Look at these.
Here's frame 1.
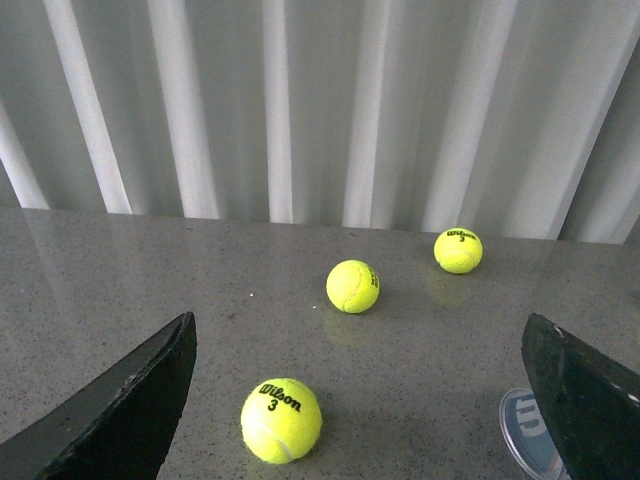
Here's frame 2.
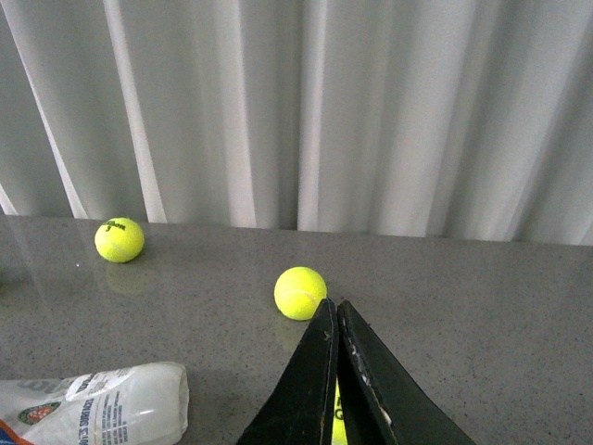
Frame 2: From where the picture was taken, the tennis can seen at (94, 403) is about thirty centimetres away.
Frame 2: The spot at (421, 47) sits fifty-two centimetres from the camera.
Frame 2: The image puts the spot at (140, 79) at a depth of fifty-five centimetres.
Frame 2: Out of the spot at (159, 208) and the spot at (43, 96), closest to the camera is the spot at (43, 96).
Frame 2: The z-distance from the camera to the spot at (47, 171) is sixty-eight centimetres.
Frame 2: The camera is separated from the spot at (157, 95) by fifty-seven centimetres.
